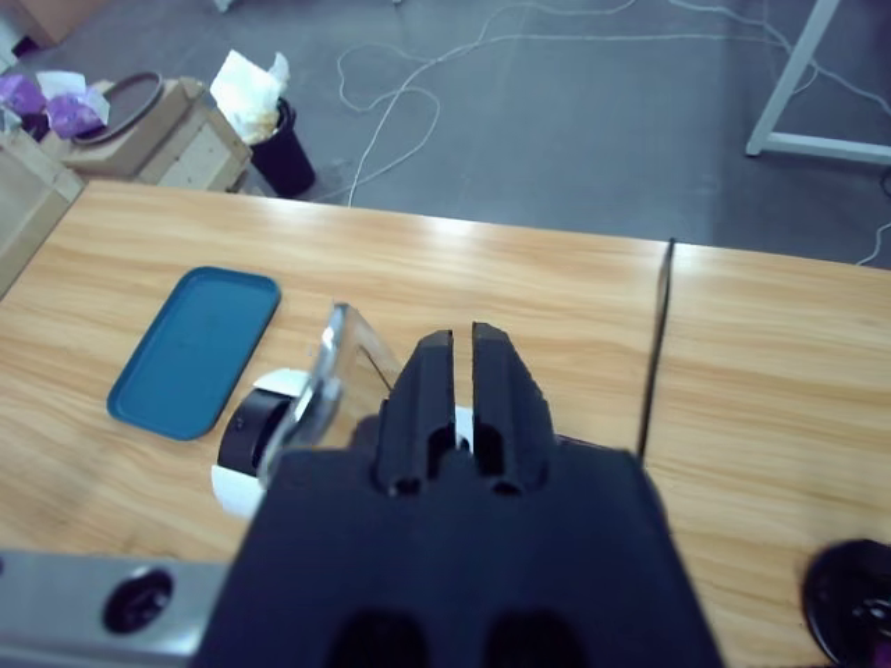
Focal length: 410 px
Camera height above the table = 0.439 metres.
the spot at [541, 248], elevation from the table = 0.000 metres.
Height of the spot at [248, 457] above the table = 0.220 metres.
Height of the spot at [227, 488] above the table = 0.210 metres.
